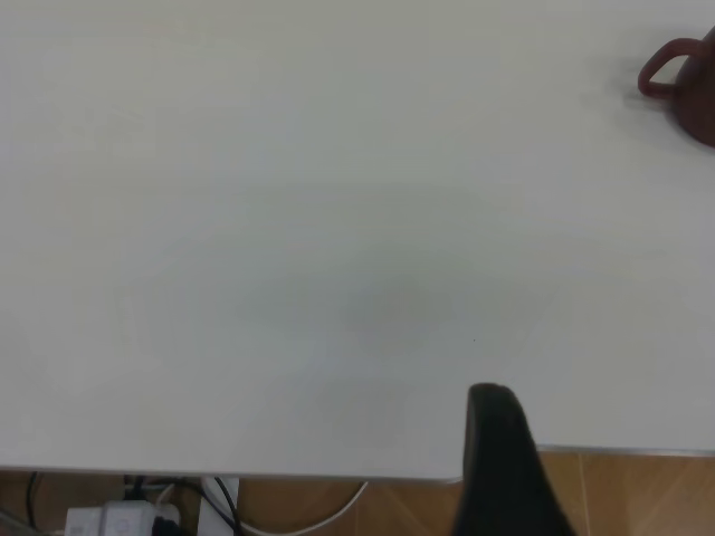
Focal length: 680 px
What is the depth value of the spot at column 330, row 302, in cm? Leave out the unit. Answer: 50.8
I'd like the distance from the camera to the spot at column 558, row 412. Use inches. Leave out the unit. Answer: 19.0
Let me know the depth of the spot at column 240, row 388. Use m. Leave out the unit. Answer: 0.479
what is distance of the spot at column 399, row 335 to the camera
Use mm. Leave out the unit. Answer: 500
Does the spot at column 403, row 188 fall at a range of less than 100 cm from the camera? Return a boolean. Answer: true
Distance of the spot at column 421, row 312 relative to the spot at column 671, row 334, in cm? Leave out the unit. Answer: 18.5
